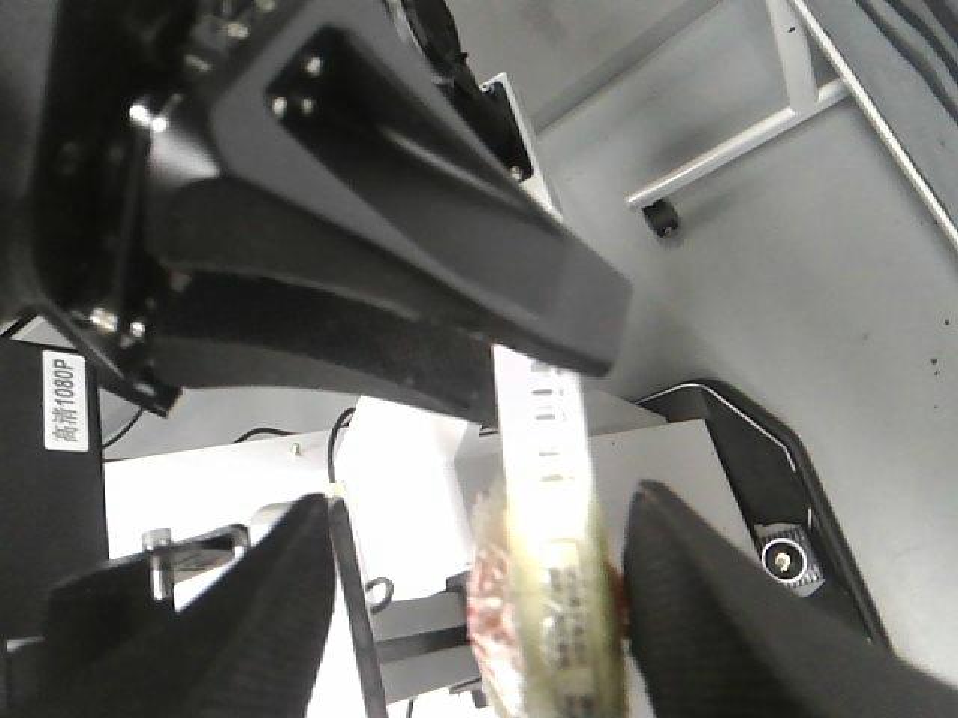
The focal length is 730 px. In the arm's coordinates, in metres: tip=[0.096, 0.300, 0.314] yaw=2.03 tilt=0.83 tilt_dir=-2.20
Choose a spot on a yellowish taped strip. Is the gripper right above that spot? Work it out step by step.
Yellowish taped strip: pixel (545, 567)
Spot straight below the gripper: (489, 542)
Gap right in the image ≈ 0.013 m
Gap up in the image ≈ -0.005 m
Image right, in the arm's axes = (cos(yaw), sin(yaw)) = (cos(2.03), sin(2.03)) = (-0.443, 0.896)
Image up, in the arm's axes = (-sin(yaw), cos(yaw)) = (-0.896, -0.443)
Move = gap right * image right + gap up * image up = 0.013 * (-0.443, 0.896) + (-0.005) * (-0.896, -0.443) = (-0.001, 0.014) m
New position = tip + move = (0.096, 0.300) + (-0.001, 0.014) = (0.095, 0.314) m
Distance to move = sqrt((-0.001)^2 + 0.014^2) = 0.014 m
Lined up (within 0.02 m)? 0.014 < 0.02, so yes
